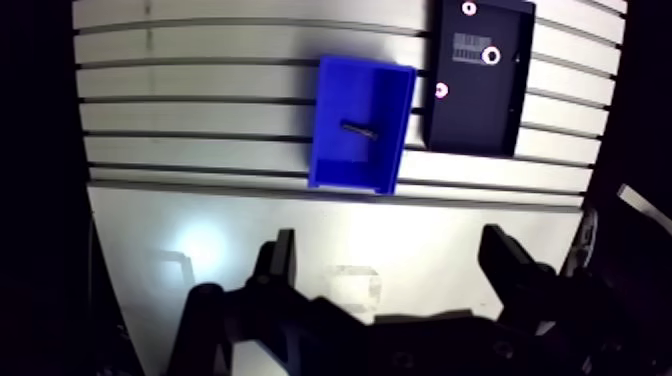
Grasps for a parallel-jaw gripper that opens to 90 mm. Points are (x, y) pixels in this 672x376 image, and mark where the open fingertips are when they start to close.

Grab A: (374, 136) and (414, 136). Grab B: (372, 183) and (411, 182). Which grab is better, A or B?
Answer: A

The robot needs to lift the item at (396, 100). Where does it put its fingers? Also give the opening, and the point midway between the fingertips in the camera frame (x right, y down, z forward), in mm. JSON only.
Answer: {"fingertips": [[376, 123], [416, 124]], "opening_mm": 48, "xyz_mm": [89, -80, 441]}

